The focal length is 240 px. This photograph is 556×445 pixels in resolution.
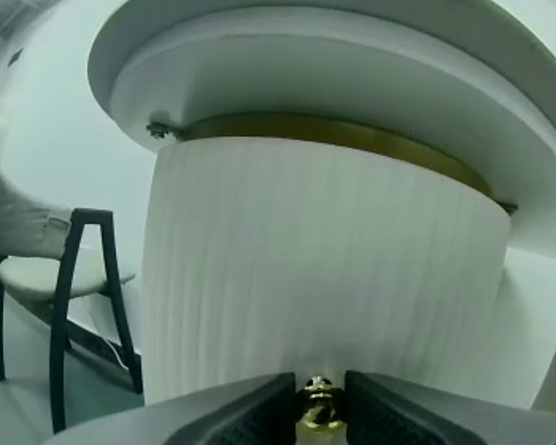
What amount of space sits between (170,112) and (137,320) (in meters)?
0.957

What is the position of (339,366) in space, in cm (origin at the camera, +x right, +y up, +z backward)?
(2.7, -6.8, -9.8)

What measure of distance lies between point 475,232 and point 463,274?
25 millimetres

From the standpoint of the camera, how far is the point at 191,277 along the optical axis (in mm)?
120

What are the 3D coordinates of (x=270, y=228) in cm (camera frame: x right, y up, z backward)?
(-0.3, -0.2, -11.0)

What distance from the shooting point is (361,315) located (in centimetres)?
10.1

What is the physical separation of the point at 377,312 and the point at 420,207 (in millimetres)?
55

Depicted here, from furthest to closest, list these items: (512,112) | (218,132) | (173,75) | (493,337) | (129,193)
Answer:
(129,193), (493,337), (218,132), (173,75), (512,112)

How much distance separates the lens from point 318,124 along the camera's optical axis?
0.452 ft

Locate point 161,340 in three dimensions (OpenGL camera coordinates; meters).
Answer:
(-0.071, -0.067, -0.127)

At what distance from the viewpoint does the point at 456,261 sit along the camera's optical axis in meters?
0.102

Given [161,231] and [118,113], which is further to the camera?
[118,113]

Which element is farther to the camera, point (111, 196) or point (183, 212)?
point (111, 196)

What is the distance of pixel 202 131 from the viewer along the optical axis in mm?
161

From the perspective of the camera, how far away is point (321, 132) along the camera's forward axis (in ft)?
0.448

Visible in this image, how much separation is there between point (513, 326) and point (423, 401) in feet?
2.853

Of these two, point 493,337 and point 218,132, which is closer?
point 218,132

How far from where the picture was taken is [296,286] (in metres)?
0.106

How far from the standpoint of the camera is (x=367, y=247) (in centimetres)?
10.3

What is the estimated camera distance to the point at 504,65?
0.068 m

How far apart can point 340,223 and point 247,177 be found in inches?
1.92

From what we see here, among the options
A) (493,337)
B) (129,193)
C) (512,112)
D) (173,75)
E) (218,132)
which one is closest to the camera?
(512,112)
